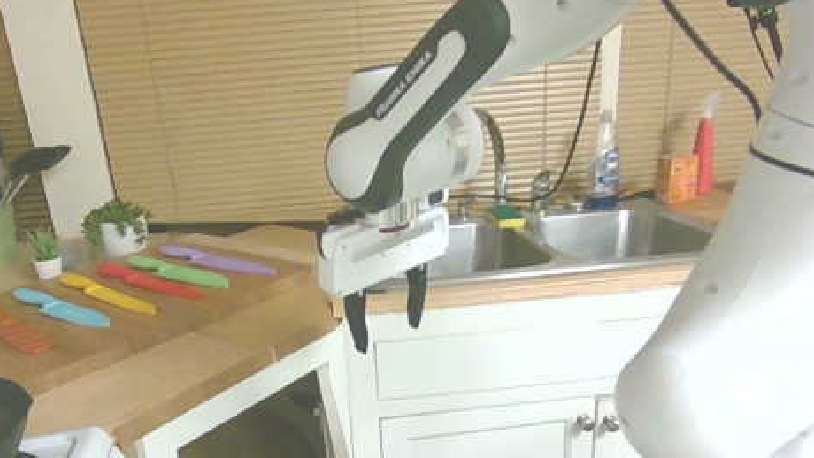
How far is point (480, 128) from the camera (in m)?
0.734
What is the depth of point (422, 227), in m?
0.894
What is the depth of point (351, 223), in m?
0.833
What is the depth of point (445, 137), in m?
0.707
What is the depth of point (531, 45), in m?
0.556
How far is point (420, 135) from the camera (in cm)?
62.9
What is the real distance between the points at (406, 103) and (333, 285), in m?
0.267
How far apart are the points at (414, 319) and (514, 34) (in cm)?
46.3
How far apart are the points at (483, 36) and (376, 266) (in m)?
0.355
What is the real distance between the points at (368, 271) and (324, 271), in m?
0.059
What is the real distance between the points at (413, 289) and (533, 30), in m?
0.434
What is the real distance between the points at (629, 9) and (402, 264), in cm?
41.7
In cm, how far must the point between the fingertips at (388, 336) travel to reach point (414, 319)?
4.4
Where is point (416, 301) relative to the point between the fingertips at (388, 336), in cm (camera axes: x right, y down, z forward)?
3.8, -4.8, -0.5
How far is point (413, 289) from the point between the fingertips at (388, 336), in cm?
7.3
